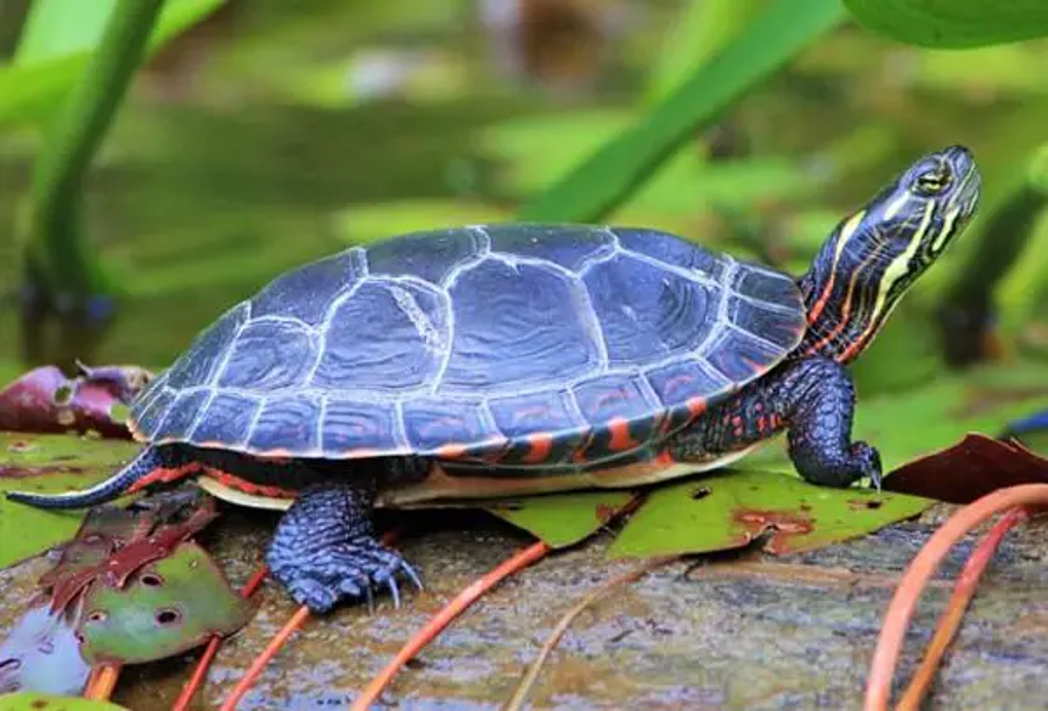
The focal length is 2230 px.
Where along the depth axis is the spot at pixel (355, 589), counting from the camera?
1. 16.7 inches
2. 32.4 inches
1. 16.7 inches

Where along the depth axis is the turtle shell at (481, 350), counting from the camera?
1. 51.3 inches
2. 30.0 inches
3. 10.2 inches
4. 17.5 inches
4. 17.5 inches

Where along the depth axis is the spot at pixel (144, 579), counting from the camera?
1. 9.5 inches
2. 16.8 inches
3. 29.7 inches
2. 16.8 inches

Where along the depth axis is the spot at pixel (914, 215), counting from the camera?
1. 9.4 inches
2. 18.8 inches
2. 18.8 inches

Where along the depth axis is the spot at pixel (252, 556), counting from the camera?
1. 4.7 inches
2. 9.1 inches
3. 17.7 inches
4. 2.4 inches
3. 17.7 inches

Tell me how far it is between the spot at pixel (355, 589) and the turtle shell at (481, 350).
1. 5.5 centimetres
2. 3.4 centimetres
1. 5.5 centimetres

